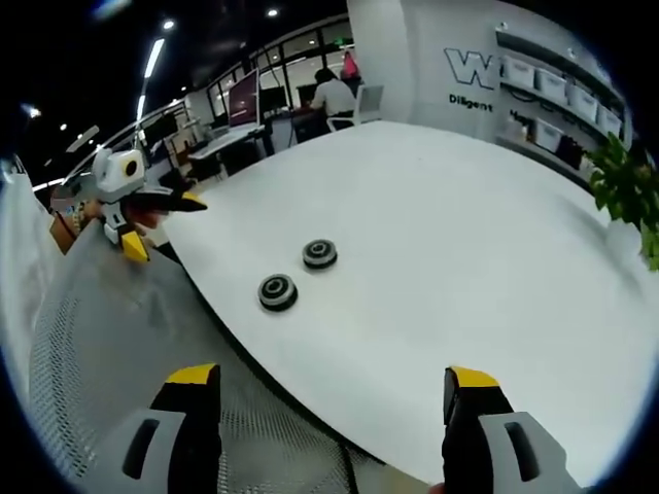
The distance between the lens and the spot at (349, 343) is 0.198 metres.
Of the spot at (345, 284) and the spot at (443, 302), the more remote from the camera is the spot at (345, 284).
In camera coordinates, the spot at (489, 358) has a depth of 0.158 metres.
Measured point to point, the spot at (165, 262) and the spot at (345, 284) are 0.318 metres apart.
The z-distance from the camera to the spot at (181, 122) is 3.433 metres.
Checking the spot at (372, 104) against the spot at (165, 262), the one with less depth is the spot at (165, 262).
